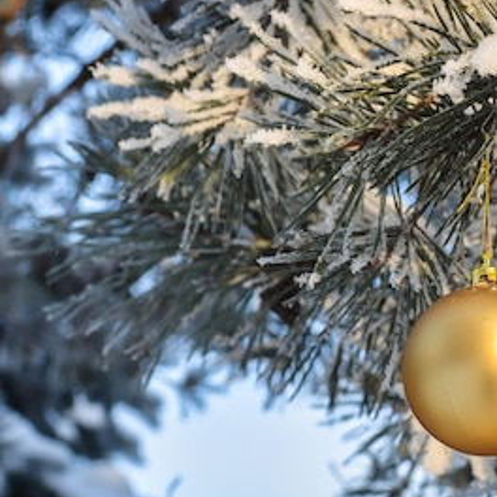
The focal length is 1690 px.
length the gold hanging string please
A ruler laid along the gold hanging string would read about 1.8 inches.
